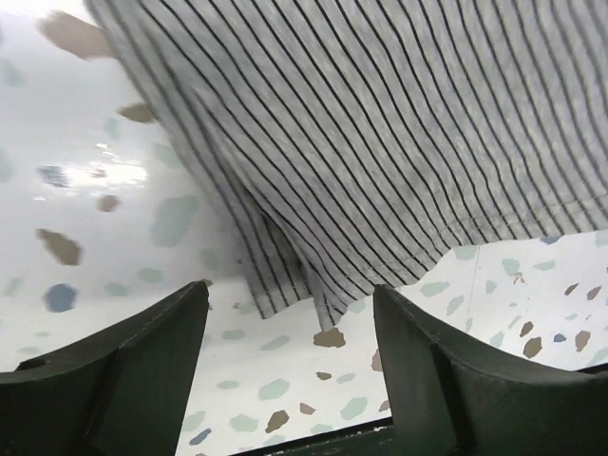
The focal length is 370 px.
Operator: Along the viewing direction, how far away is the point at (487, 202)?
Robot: 0.188 m.
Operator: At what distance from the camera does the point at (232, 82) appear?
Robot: 0.139 m.
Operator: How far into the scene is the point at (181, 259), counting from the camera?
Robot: 0.167 m.
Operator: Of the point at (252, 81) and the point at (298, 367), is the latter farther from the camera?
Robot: Yep.
